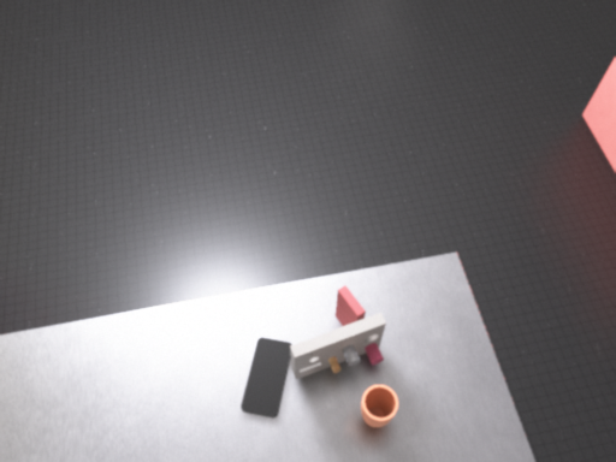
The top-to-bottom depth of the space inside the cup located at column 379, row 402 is 8.8 centimeters.
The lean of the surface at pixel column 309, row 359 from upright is 0 degrees.
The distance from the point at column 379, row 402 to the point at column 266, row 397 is 20.4 centimeters.
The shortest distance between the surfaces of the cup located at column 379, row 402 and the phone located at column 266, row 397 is 14.7 centimeters.
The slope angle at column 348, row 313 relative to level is 89 degrees.
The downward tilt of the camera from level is 59 degrees.
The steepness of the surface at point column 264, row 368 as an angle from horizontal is 0 degrees.
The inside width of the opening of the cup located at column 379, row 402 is 5.2 centimeters.
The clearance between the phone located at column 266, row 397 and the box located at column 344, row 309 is 10.3 centimeters.
